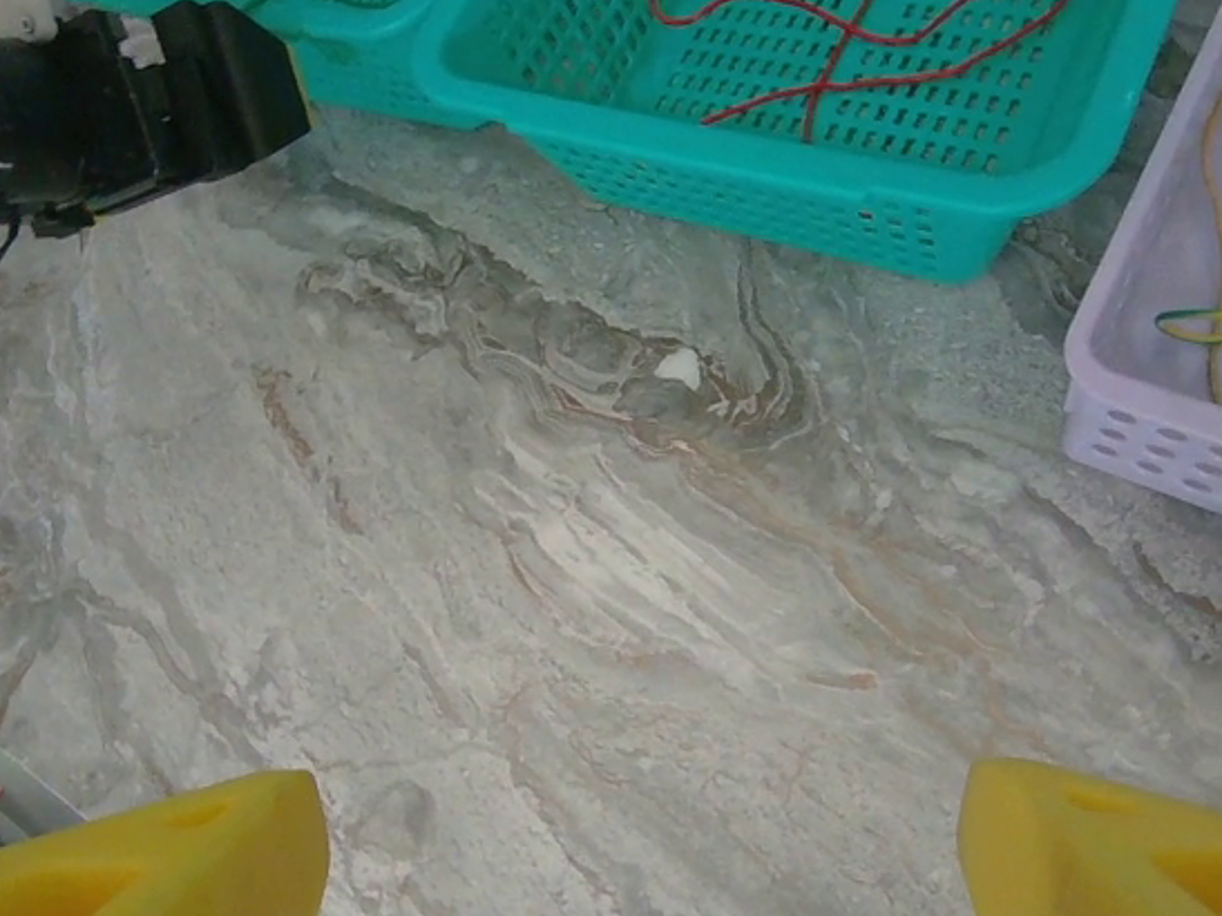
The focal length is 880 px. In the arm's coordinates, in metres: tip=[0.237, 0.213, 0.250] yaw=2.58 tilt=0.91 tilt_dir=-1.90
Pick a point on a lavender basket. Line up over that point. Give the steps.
Lavender basket: pixel (1167, 421)
Going straight down, the gripper lands at: (834, 852)
Error right in the picture ≈ 0.110 m
Error up in the picture ≈ 0.106 m
Picture right, in the arm's axes = (cos(yaw), sin(yaw)) = (cos(2.58), sin(2.58)) = (-0.846, 0.533)
Picture up, in the arm's axes = (-sin(yaw), cos(yaw)) = (-0.533, -0.846)
Move = error right * picture right + error up * picture up = 0.110 * (-0.846, 0.533) + 0.106 * (-0.533, -0.846) = (-0.150, -0.031) m
Target = tip + move = (0.237, 0.213) + (-0.150, -0.031) = (0.087, 0.182) m
Distance to move = sqrt((-0.150)^2 + (-0.031)^2) = 0.153 m
Lined up before the move (within 0.02 m)? 0.153 >= 0.02, so no
